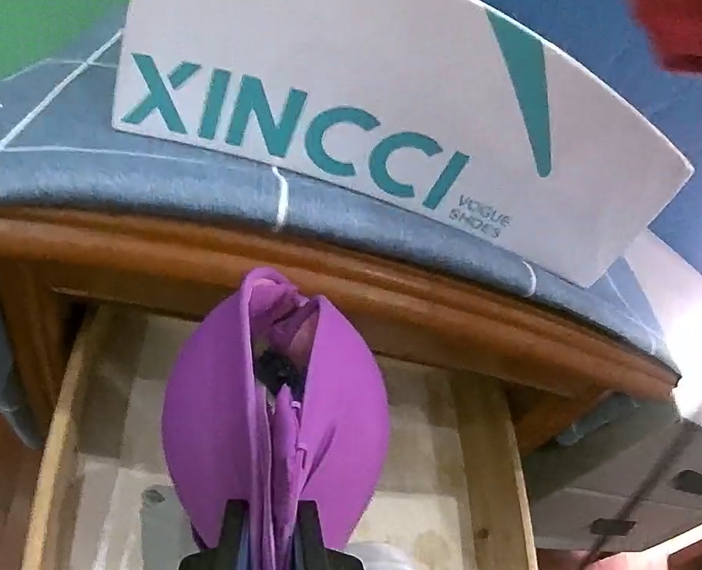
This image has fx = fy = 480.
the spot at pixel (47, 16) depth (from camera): 40.9 centimetres
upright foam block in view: False
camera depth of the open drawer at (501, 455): 39.9 centimetres
